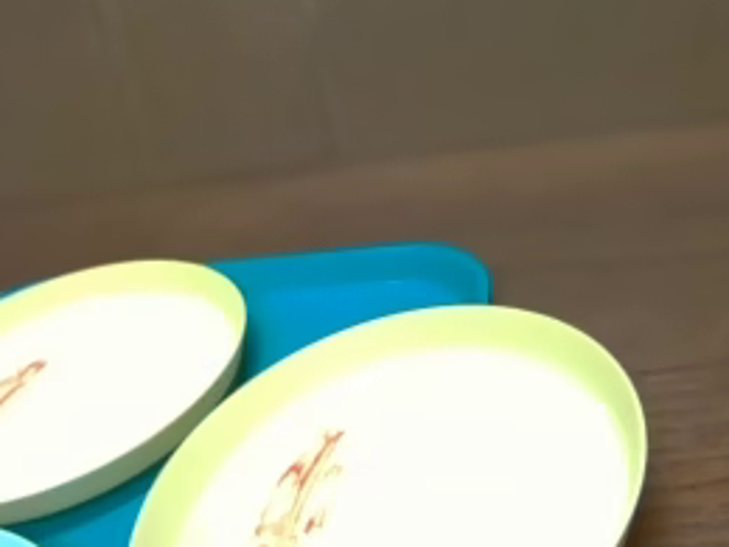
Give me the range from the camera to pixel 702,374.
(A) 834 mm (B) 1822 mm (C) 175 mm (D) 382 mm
(D)
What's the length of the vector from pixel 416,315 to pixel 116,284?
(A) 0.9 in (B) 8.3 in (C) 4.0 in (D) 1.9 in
(B)
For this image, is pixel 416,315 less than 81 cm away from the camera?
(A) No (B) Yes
(B)
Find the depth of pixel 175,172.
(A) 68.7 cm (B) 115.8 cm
(A)
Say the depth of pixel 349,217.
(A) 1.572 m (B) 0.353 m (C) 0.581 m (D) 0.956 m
(C)
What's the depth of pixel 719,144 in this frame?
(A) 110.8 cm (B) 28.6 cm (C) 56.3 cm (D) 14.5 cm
(C)
